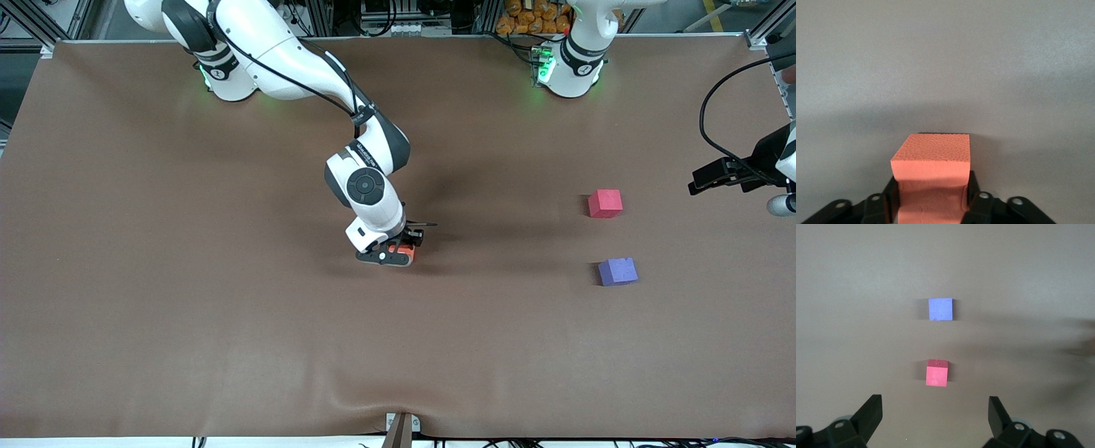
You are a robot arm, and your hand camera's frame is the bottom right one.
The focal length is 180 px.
Compute the distance along the gripper's forward axis from the finger tips to the pinkish-red cube @ 936,374. Answer: About 0.350 metres.
Check whether the blue-purple cube @ 941,309 sits less than 0.2 metres away from the jaw tips. Answer yes or no. Answer: No.
